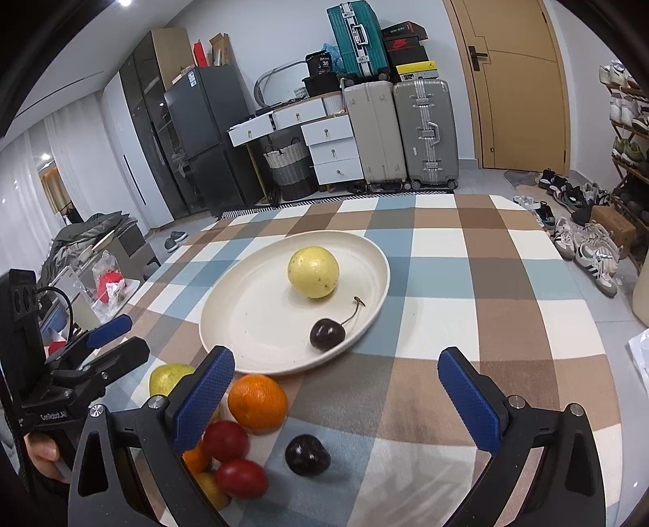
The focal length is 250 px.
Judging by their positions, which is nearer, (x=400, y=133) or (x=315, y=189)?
(x=400, y=133)

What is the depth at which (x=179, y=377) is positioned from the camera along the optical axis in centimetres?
14.3

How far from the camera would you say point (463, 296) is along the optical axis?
22.4cm

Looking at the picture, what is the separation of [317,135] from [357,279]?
5.868 ft

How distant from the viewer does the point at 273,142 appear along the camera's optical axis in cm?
200.4

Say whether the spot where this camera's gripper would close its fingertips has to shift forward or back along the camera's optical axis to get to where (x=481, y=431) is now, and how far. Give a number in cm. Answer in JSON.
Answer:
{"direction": "back", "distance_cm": 6.7}

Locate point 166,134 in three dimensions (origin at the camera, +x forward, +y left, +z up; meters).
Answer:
(1.940, 1.919, 1.646)

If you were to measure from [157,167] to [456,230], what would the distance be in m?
3.36

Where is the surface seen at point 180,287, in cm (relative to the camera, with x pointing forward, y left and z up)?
(38.1, 27.8, -1.2)

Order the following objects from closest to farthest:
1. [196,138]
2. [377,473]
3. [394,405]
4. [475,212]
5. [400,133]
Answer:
1. [377,473]
2. [394,405]
3. [475,212]
4. [400,133]
5. [196,138]

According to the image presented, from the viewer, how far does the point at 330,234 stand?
0.33 meters

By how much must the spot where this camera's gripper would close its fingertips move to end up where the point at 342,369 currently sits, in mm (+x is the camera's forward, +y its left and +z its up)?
(68, -4, -37)

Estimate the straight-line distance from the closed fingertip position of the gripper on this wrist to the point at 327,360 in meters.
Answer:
0.07

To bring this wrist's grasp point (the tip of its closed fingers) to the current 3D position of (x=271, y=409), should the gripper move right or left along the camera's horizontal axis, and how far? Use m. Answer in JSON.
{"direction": "left", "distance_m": 0.046}

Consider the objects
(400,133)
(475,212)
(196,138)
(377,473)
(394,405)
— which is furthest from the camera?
(196,138)

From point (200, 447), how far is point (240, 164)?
2.43m

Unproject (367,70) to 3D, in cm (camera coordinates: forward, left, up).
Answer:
(124.9, -21.3, 144.5)

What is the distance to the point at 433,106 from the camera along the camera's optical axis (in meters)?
1.24

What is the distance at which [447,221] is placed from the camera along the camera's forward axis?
33.7cm

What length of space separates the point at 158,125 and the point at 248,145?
4.252ft

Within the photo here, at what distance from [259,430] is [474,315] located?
20.6 cm

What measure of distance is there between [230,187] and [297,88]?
3.865ft

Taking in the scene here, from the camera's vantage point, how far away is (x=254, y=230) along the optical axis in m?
0.48

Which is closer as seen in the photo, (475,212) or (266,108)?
(475,212)

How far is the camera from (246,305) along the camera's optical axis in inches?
11.28

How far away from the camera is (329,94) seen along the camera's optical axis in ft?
4.71

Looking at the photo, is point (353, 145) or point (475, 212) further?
point (353, 145)
